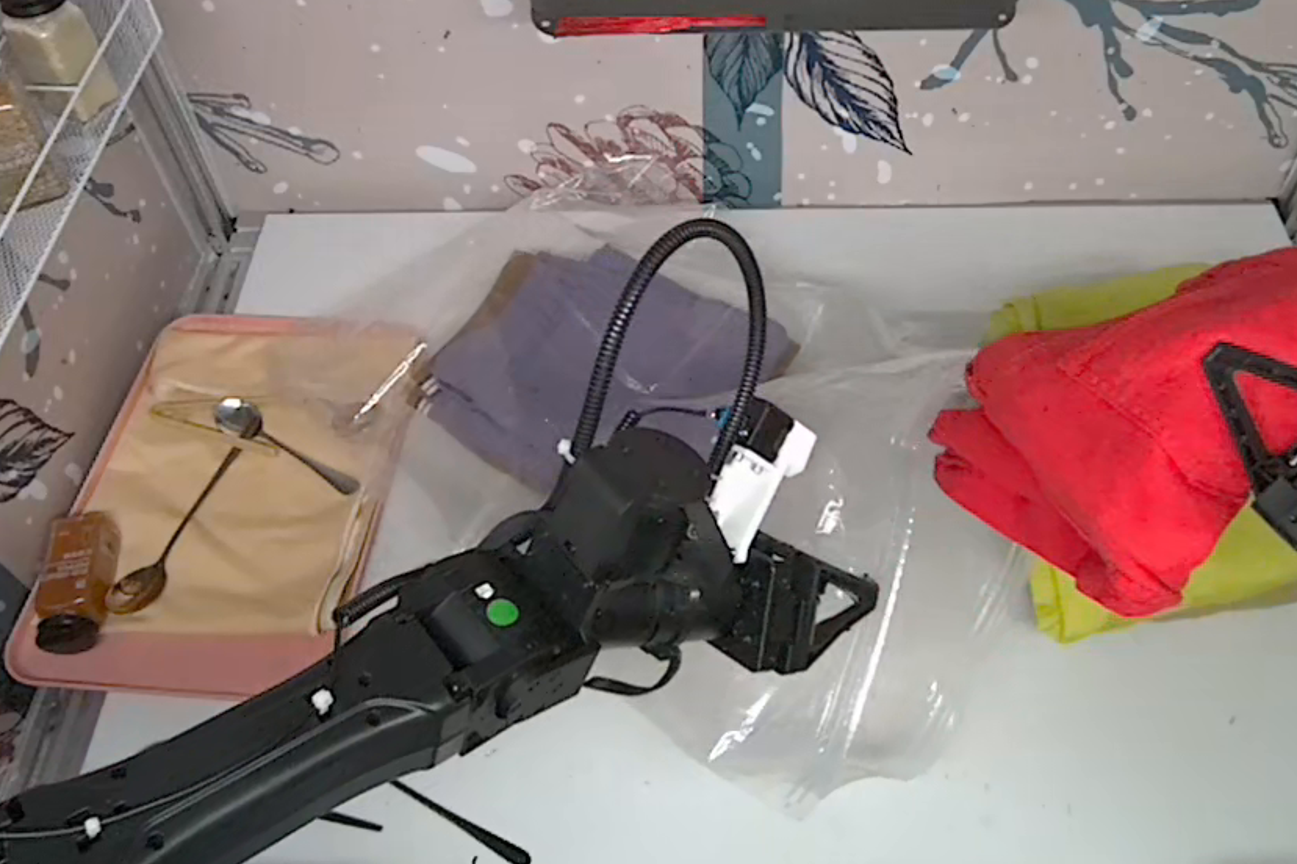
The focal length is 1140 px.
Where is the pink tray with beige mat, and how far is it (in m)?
(237, 473), 1.027 m
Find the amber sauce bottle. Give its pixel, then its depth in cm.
(82, 570), 91.9 cm
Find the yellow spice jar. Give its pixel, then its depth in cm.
(46, 43), 81.8 cm
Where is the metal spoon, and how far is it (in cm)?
(141, 586), 93.8 cm
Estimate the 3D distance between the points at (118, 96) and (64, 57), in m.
0.066
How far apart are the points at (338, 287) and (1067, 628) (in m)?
0.793
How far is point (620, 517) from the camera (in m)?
0.552
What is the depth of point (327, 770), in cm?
47.9
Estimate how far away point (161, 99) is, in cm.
113.3
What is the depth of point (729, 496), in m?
0.662
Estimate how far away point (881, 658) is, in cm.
71.3
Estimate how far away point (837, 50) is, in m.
1.156
